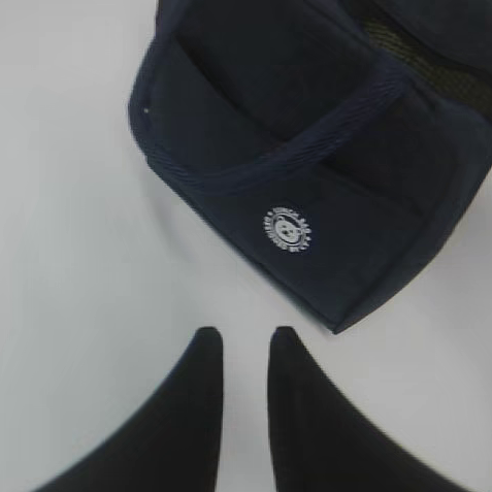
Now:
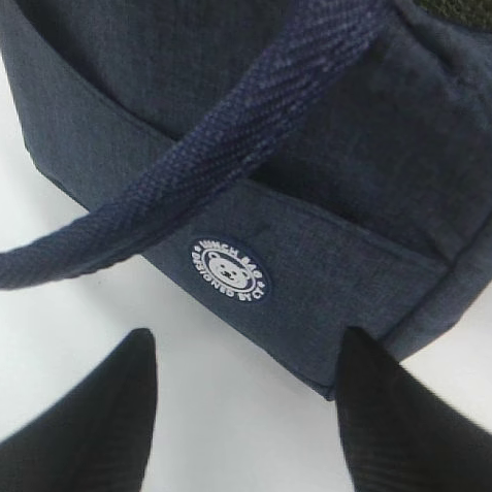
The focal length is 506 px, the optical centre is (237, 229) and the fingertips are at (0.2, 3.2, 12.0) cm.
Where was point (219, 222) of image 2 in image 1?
[290, 193]
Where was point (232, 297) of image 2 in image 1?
[285, 250]
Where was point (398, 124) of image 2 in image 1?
[406, 134]
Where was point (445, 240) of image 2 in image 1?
[423, 204]
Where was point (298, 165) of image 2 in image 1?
[350, 155]
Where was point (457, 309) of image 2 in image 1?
[428, 251]
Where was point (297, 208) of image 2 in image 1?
[342, 184]
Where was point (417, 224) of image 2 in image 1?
[408, 194]
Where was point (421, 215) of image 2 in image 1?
[411, 188]
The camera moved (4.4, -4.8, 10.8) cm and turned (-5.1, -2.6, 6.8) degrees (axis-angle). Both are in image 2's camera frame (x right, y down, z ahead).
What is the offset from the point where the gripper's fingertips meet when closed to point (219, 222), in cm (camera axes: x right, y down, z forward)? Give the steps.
Same point in image 1: (290, 193)
Lens distortion: small
Without the rotation = (290, 193) rotated by (5.1, 2.6, -6.8) degrees = (307, 140)
Shift in x = 307 - 219 = 88 px
Pixels from centre = 307 - 237 = 70 px
Depth = (focal length * move right - pixels from centre * move ahead) / shift = (506 * 4.4 - 70 * 10.8) / 88 = (2226.4 - 756) / 88 = 1470.4 / 88 = 16.7 cm
Right of the camera = (x - centre x) * depth / focal length = (219 - 237) * 16.7 / 506 = -0.6 cm
Down from the camera = (y - centre y) * depth / focal length = (222 - 229) * 16.7 / 506 = -0.2 cm
Offset = (right, down, depth) - fingertips = (-0.6, -0.2, 16.7) - (0.2, 3.2, 12.0) = (-0.8, -3.4, 4.7) cm
If I closed now, would that point be between the fingertips? no
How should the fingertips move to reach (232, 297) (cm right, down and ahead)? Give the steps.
Same point in image 1: (285, 250)
Lens distortion: small
Without the rotation = (285, 250) rotated by (5.1, 2.6, -6.8) degrees = (308, 198)
Shift in y = 198 - 297 = -99 px
Pixels from centre = 198 - 229 = -31 px
Depth = (focal length * move down - pixels from centre * move ahead) / shift = (506 * (-4.8) - (-31) * 10.8) / (-99) = (-2428.8 - (-334.8)) / (-99) = -2094 / (-99) = 21.2 cm
Right of the camera = (x - centre x) * depth / focal length = (232 - 237) * 21.2 / 506 = -0.2 cm
Down from the camera = (y - centre y) * depth / focal length = (297 - 229) * 21.2 / 506 = 2.8 cm
Offset = (right, down, depth) - fingertips = (-0.2, 2.8, 21.2) - (0.2, 3.2, 12.0) = (-0.4, -0.4, 9.2) cm
If I closed now, would that point be between the fingertips? no
